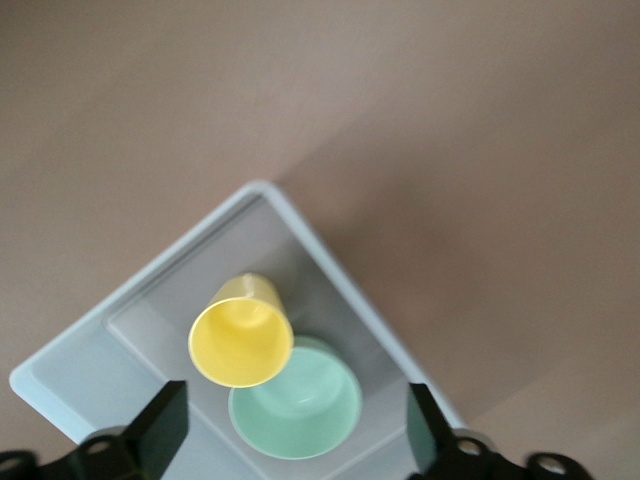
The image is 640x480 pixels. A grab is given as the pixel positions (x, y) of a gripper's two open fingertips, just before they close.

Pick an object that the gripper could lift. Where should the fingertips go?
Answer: [[206, 286], [300, 317]]

